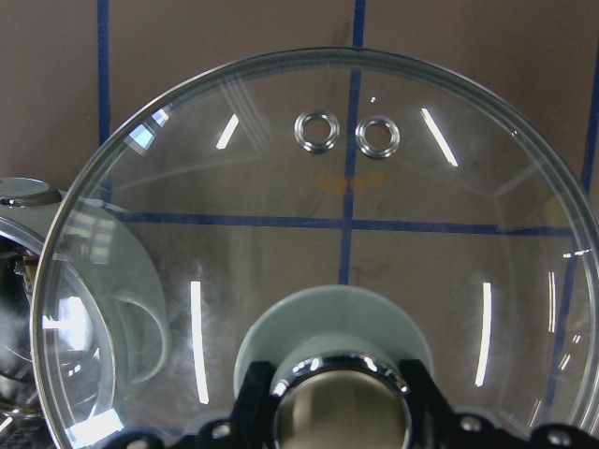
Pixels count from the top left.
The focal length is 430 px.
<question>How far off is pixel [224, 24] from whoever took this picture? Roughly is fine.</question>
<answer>It's about 41 centimetres away.</answer>
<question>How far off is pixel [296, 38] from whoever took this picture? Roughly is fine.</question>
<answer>It's about 41 centimetres away.</answer>
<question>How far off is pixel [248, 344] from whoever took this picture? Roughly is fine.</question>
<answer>It's about 15 centimetres away.</answer>
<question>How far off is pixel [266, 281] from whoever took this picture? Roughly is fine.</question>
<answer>It's about 42 centimetres away.</answer>
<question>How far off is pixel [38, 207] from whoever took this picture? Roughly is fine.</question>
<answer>It's about 33 centimetres away.</answer>
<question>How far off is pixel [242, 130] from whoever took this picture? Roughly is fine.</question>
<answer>It's about 20 centimetres away.</answer>
